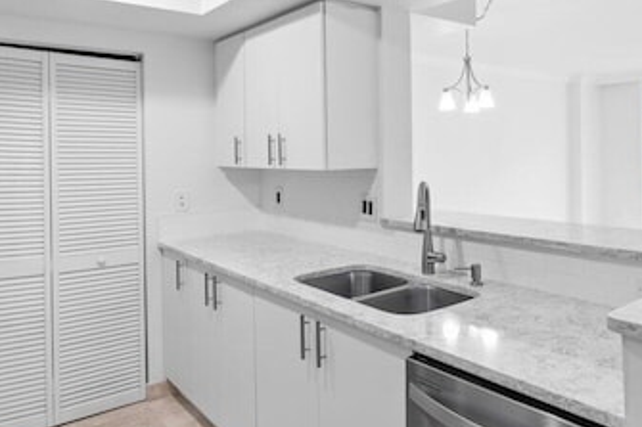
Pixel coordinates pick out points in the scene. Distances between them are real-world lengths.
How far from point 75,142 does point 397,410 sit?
96.8 inches

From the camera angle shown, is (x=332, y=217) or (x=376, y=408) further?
(x=332, y=217)

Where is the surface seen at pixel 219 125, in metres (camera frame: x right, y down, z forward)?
(-0.62, -0.58, 3.68)

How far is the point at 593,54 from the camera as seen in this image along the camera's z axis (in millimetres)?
6166

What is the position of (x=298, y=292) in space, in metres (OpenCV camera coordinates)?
(-0.07, 0.29, 2.25)

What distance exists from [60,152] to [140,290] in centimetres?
92

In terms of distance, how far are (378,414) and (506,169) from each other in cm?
626

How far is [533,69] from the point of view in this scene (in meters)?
7.48

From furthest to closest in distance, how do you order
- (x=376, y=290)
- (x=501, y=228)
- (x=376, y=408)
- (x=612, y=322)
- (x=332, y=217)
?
(x=332, y=217) → (x=376, y=290) → (x=501, y=228) → (x=376, y=408) → (x=612, y=322)

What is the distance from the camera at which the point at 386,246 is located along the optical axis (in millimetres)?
2906

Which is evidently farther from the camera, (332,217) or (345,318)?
(332,217)

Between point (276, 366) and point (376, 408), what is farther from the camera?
point (276, 366)

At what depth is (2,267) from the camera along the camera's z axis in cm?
325

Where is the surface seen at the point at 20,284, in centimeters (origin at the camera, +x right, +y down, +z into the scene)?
(-153, 34, 329)

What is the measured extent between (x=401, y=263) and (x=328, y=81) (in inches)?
37.8

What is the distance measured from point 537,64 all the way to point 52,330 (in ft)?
20.3

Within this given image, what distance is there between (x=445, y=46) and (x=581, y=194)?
3799mm

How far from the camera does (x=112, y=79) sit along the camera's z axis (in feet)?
11.2

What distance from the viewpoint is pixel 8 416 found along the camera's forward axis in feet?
10.9

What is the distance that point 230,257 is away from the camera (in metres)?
3.04

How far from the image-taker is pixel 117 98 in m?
3.45

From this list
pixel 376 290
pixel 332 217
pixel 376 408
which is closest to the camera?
pixel 376 408

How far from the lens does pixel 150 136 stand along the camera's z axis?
358cm
